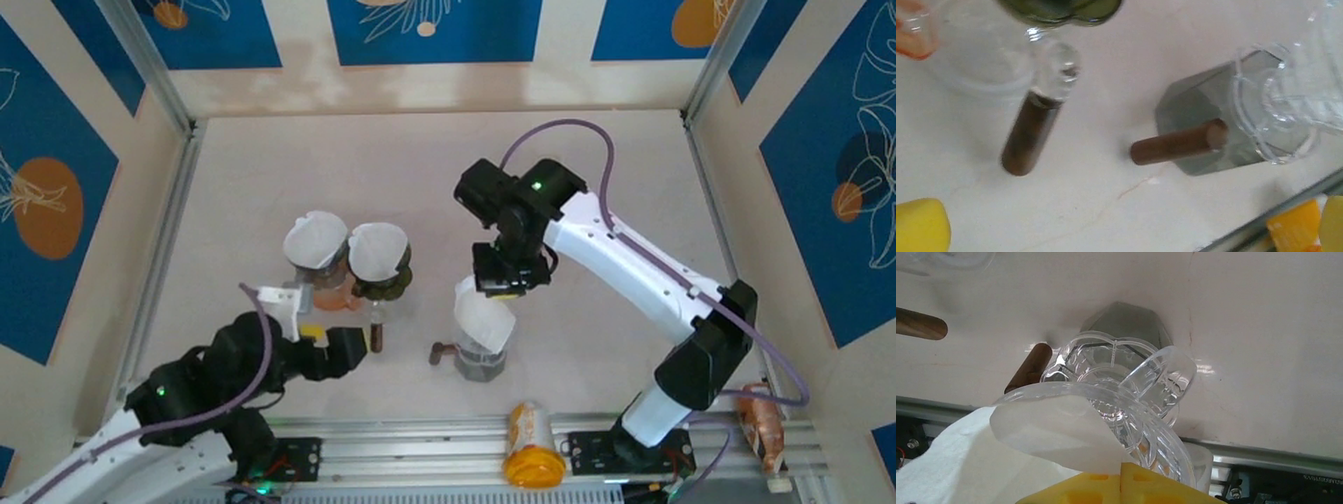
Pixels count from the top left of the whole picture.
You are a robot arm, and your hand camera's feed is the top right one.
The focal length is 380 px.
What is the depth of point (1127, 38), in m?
0.357
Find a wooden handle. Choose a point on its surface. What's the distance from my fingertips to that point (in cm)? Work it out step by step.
Where the fingertips would meet: at (1133, 217), depth: about 9.4 cm
Wooden handle: at (1181, 143), depth: about 25.9 cm
Forward = object depth - fingertip depth = 25.9 - 9.4 = 16.5 cm
Right of the fingertips: about 3.5 cm
Down from the fingertips: about 1.1 cm
Total distance = sqrt(forward^2 + right^2 + down^2) = sqrt(16.5^2 + 3.5^2 + 1.1^2) = 16.9 cm
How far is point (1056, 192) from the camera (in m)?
0.273
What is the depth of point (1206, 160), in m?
0.312
